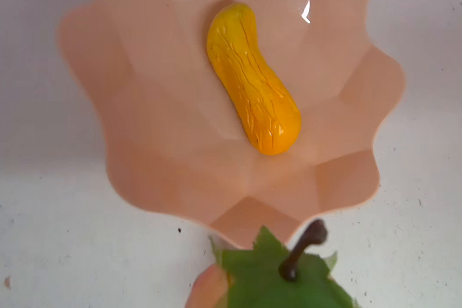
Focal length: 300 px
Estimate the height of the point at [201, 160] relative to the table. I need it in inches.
It's 0.8 inches up.
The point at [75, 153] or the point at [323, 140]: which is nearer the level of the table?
It's the point at [75, 153].
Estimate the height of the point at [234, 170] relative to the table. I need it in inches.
It's 0.7 inches up.
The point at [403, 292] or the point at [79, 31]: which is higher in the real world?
It's the point at [79, 31].
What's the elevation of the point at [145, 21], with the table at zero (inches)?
It's 1.4 inches up.
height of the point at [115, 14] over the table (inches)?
Its height is 1.9 inches.
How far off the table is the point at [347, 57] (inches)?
Its height is 1.5 inches.
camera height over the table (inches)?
The camera is at 10.4 inches.
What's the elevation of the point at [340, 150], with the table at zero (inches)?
Its height is 1.5 inches.
